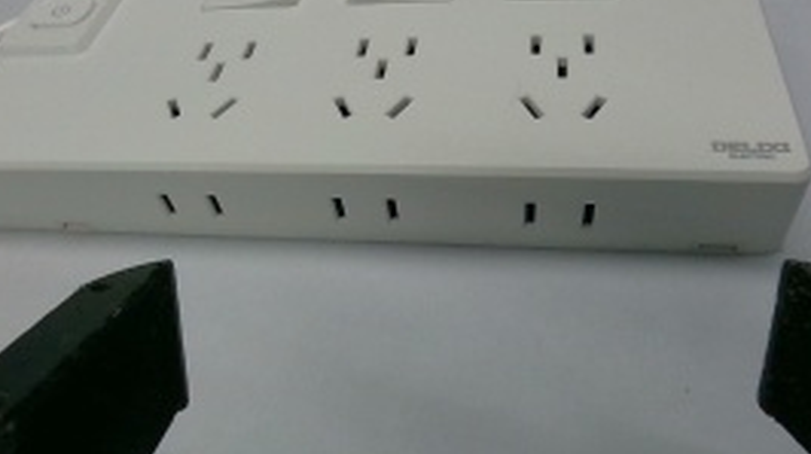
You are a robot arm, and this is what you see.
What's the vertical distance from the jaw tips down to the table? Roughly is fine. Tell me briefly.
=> The tool tip's height over the table is 0.03 metres.
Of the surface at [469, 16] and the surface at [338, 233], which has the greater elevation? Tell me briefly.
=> Of the surface at [469, 16] and the surface at [338, 233], the surface at [469, 16] is higher.
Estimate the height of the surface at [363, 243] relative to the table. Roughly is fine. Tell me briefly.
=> The surface at [363, 243] is 0.00 metres above the table.
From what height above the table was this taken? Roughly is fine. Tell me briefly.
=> The camera is 0.13 metres above the table.
